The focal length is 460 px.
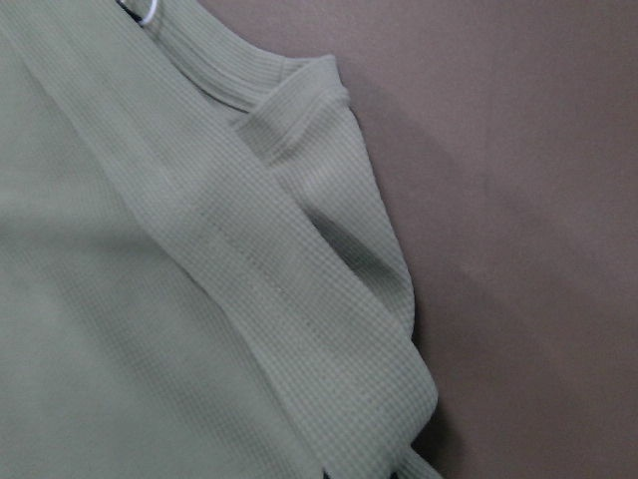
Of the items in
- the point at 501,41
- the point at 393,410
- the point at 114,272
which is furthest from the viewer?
the point at 114,272

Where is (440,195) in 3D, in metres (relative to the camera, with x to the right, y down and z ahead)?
(0.044, -0.016, 0.168)

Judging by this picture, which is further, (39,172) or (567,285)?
(39,172)

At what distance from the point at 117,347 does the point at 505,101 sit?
0.594 feet

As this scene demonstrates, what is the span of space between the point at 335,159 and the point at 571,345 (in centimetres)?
10.5

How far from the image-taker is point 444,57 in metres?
0.172

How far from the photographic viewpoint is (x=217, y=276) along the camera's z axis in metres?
0.176

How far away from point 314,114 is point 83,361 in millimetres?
142

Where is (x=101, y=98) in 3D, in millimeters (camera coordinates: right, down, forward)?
(-95, -61, 200)

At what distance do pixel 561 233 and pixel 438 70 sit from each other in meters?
0.074

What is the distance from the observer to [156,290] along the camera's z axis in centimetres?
19.1

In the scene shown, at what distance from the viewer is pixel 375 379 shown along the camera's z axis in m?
0.150

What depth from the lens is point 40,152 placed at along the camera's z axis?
0.210 meters

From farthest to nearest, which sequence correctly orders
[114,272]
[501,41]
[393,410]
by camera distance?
[114,272], [501,41], [393,410]

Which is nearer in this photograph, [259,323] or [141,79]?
[259,323]

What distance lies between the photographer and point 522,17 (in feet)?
0.547

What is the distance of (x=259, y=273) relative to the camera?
0.172 meters

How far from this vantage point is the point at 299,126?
0.601 ft

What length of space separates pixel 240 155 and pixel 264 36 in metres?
0.053

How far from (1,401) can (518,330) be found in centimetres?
21.8

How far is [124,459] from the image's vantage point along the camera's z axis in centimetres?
18.7

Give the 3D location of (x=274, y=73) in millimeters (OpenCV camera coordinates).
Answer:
(-19, -67, 188)
